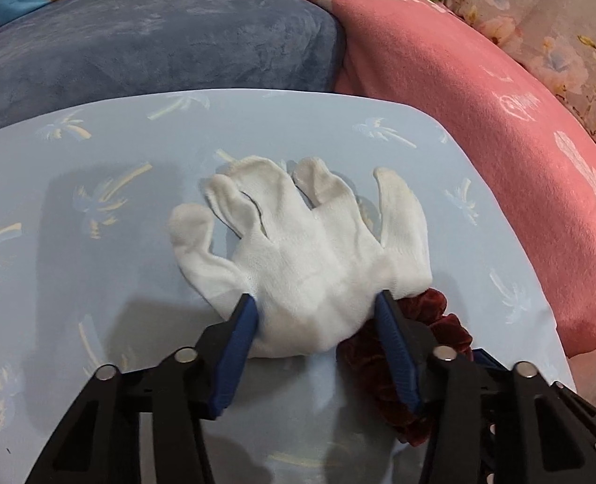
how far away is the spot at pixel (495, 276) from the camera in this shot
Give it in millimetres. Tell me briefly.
The spot at pixel (495, 276) sits 178 millimetres from the camera.
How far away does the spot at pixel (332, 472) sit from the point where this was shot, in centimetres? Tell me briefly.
The spot at pixel (332, 472) sits 9.9 centimetres from the camera.
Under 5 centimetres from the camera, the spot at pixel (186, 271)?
nope
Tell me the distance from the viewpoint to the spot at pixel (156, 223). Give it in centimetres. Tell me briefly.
From where the picture was taken, the spot at pixel (156, 223) is about 13.5 centimetres away.
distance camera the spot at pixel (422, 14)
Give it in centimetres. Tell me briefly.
The distance from the camera to the spot at pixel (422, 14) is 38.8 centimetres.
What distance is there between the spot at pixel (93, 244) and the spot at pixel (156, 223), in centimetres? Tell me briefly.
From the spot at pixel (93, 244) to the spot at pixel (156, 223) it is 3.7 centimetres.
